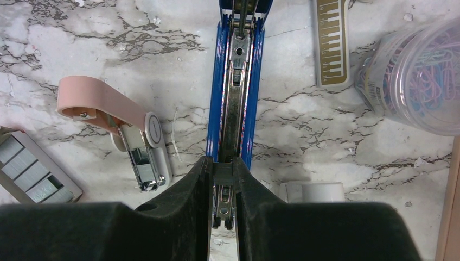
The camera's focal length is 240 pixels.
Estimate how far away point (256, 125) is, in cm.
18.0
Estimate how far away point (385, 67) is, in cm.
13.2
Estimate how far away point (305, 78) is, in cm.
17.0
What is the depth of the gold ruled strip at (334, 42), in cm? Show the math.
True size ≈ 2.1 cm
Opposite edges: (314, 44), (347, 42)
Apparent size = sqrt((347 - 314)^2 + (44 - 42)^2) = 33 px
Depth = focal length * true size / apparent size = 240 * 2.1 / 33 = 15.3 cm
